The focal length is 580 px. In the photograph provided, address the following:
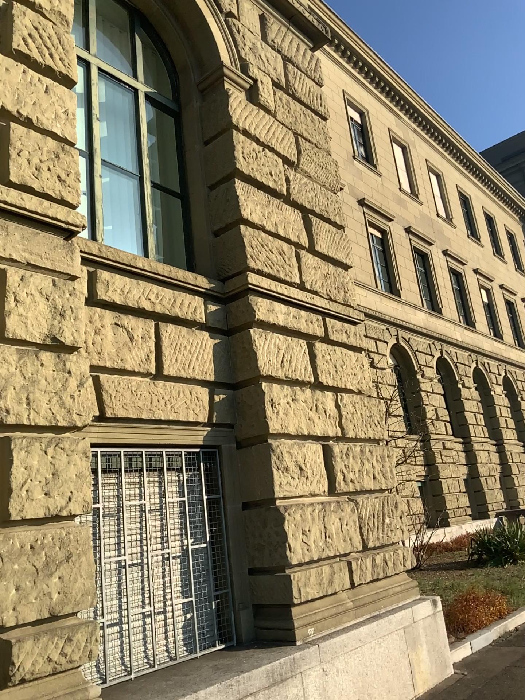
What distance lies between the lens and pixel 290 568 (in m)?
4.63

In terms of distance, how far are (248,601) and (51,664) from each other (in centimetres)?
192

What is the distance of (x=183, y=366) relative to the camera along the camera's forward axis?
486 centimetres

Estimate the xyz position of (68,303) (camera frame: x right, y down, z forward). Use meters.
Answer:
(-1.23, -0.25, 3.69)

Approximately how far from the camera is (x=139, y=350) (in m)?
4.50

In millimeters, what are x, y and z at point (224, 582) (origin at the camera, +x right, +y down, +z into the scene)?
(-299, 1938, 4699)

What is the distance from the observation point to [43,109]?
395 cm

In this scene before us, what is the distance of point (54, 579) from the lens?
3086mm

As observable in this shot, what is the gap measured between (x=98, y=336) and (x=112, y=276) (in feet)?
1.78

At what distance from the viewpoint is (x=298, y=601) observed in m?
4.69

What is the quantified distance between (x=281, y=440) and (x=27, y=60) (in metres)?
3.44

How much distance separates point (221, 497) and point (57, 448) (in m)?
1.90

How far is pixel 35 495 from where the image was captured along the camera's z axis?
10.3 ft

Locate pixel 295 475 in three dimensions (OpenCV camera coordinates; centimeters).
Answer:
(29, 113, 495)

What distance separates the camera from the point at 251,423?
16.3 ft

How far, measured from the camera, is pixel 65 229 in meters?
3.85
